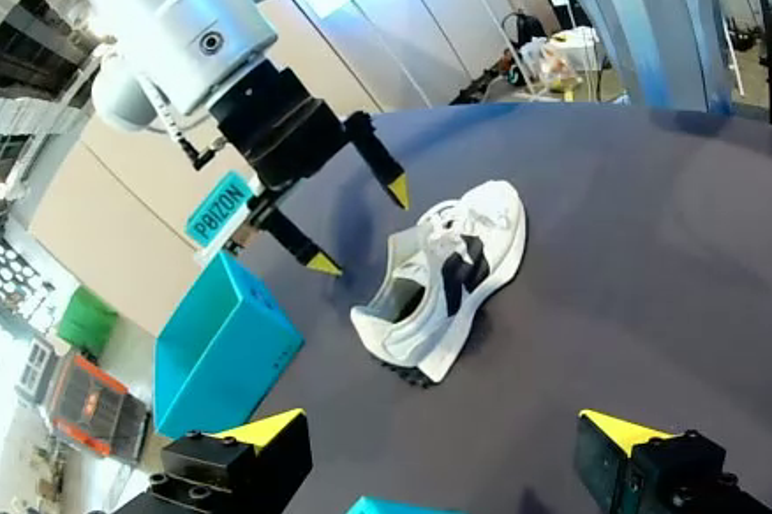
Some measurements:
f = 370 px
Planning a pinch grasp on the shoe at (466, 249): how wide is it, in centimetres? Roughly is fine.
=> 13 centimetres, roughly.
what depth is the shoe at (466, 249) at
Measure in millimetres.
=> 421 millimetres or so.
